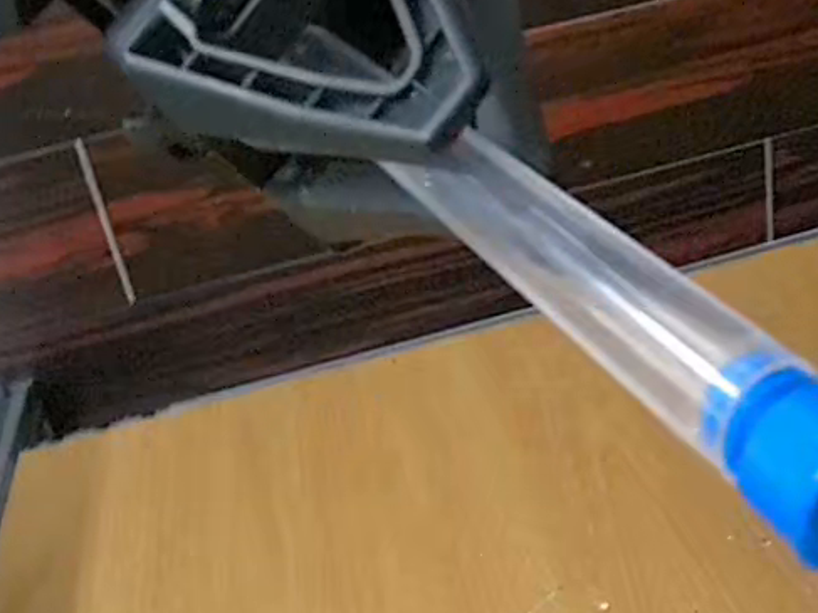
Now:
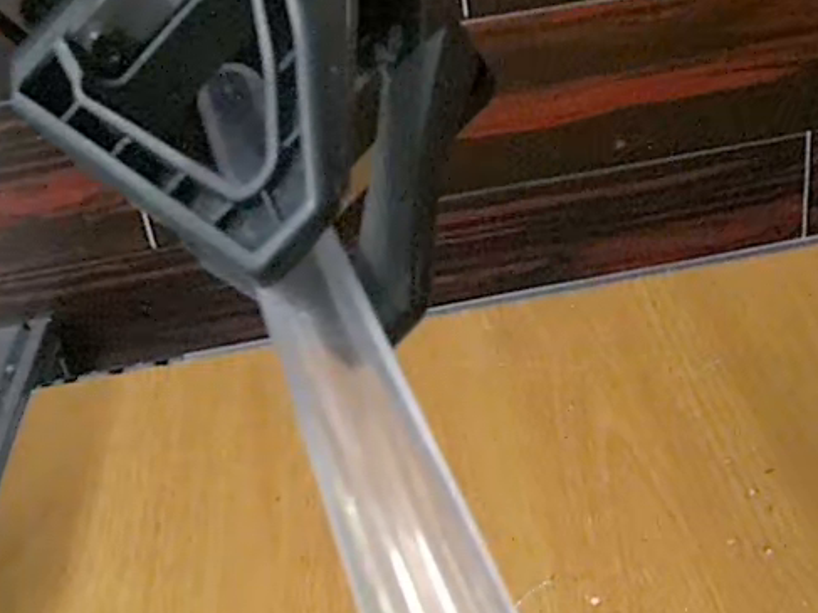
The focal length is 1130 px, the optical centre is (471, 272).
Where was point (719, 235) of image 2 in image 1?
[688, 245]
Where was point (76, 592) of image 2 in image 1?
out of view
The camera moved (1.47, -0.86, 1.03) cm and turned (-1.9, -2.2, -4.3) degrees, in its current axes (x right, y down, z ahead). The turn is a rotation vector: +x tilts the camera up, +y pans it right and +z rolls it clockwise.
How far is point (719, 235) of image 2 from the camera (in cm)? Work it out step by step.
Same point in image 1: (688, 245)
Lens distortion: small
Without the rotation = (688, 245) rotated by (1.9, 2.2, 4.3) degrees = (736, 225)
Parallax in x = 736 - 719 = 17 px
Pixels from centre = 736 - 471 = 265 px
Depth = (focal length * move right - pixels from centre * move ahead) / parallax = (1130 * 1.47 - 265 * 1.03) / 17 = (1661.1 - 272.95) / 17 = 1388.15 / 17 = 81.7 cm
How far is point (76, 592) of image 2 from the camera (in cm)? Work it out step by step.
Same point in image 1: out of view, so can't triangulate
Depth by eye ~ 56.2 cm
